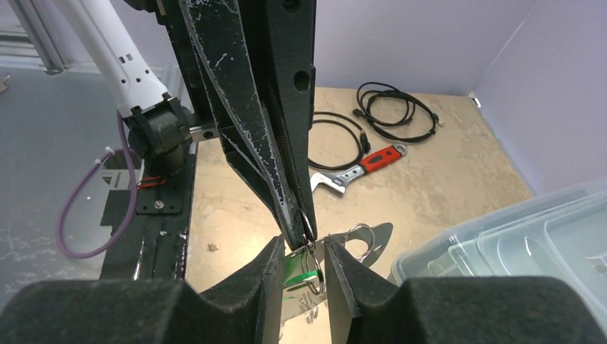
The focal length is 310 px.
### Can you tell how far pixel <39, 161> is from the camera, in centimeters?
51.7

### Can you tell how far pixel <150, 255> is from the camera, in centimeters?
46.0

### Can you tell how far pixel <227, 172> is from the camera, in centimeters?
58.0

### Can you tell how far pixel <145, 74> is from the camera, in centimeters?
42.6

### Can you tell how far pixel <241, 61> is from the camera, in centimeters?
13.3

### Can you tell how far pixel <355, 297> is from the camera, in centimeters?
6.7

